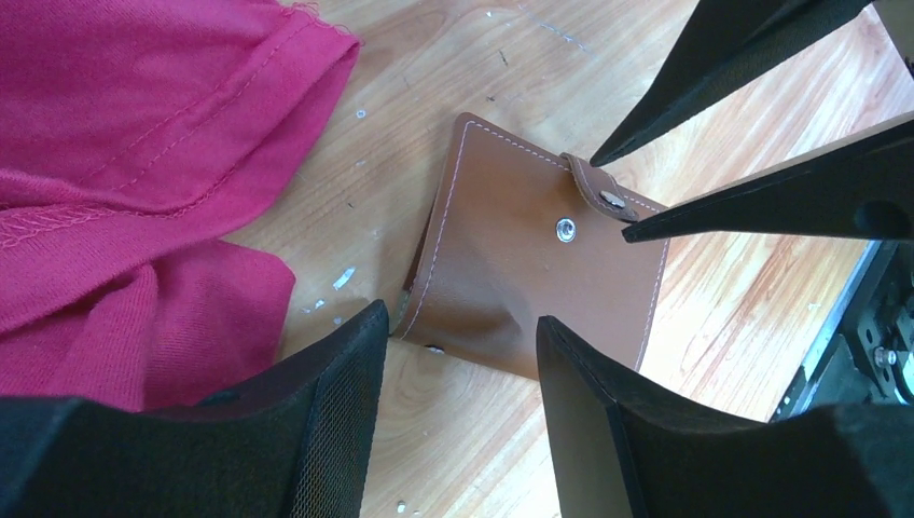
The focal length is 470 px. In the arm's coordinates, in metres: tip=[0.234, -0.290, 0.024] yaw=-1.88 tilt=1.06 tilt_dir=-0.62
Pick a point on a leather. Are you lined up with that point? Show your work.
Leather: at (496, 275)
Spot straight below the gripper: (461, 321)
Error right in the image ≈ 0.012 m
Error up in the image ≈ 0.015 m
Image right, in the arm's axes = (cos(yaw), sin(yaw)) = (cos(-1.88), sin(-1.88)) = (-0.304, -0.953)
Image up, in the arm's axes = (-sin(yaw), cos(yaw)) = (0.953, -0.304)
Move = error right × image right + error up × image up = 0.012 × (-0.304, -0.953) + 0.015 × (0.953, -0.304) = (0.011, -0.016) m
Goal = tip + move = (0.234, -0.290) + (0.011, -0.016) = (0.245, -0.306) m
Distance to move = √(0.011² + (-0.016)²) = 0.019 m
Lined up (within 0.02 m)? 0.019 < 0.02, so yes
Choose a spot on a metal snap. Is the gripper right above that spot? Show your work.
Metal snap: at (566, 229)
Spot straight below the gripper: (461, 321)
Error right in the image ≈ 0.040 m
Error up in the image ≈ 0.034 m
Image right, in the arm's axes = (cos(yaw), sin(yaw)) = (cos(-1.88), sin(-1.88)) = (-0.304, -0.953)
Image up, in the arm's axes = (-sin(yaw), cos(yaw)) = (0.953, -0.304)
Move = error right × image right + error up × image up = 0.040 × (-0.304, -0.953) + 0.034 × (0.953, -0.304) = (0.020, -0.048) m
Goal = tip + move = (0.234, -0.290) + (0.020, -0.048) = (0.254, -0.338) m
Distance to move = √(0.020² + (-0.048)²) = 0.052 m
Lined up (within 0.02 m)? 0.052 ≥ 0.02, so no
